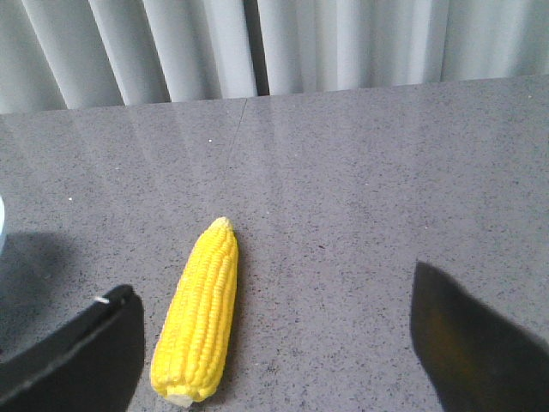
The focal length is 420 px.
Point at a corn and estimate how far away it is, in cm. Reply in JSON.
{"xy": [190, 355], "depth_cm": 29.0}
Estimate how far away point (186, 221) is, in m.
0.472
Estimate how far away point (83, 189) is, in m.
0.546
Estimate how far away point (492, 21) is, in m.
0.623
